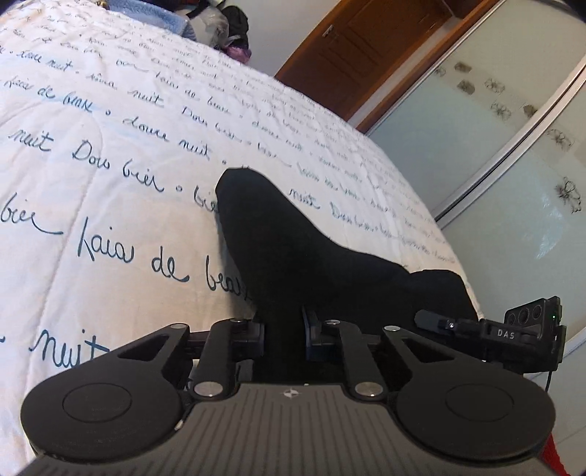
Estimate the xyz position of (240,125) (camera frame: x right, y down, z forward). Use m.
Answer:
(-0.066, -0.159, 0.329)

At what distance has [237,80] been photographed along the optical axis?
458 mm

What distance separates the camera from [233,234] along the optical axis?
18.3 centimetres

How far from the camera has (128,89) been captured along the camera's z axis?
226 millimetres

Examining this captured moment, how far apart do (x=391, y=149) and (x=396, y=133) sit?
11.9 cm

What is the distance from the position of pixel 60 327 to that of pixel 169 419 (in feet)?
0.33

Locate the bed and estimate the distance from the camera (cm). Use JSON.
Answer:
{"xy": [109, 165], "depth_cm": 16.4}

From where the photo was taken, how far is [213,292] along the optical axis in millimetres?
168

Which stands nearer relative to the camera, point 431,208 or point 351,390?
point 351,390

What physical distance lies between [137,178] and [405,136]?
4.985ft

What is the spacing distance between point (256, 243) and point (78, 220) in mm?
118

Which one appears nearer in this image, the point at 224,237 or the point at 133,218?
the point at 133,218

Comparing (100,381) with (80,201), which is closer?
(100,381)

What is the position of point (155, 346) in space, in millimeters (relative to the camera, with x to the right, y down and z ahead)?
(-48, 35, 85)

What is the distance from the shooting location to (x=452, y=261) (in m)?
0.58

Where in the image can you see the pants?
(311, 256)

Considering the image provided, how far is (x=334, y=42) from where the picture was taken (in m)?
2.05

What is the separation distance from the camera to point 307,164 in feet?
1.25

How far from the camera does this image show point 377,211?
0.44 meters
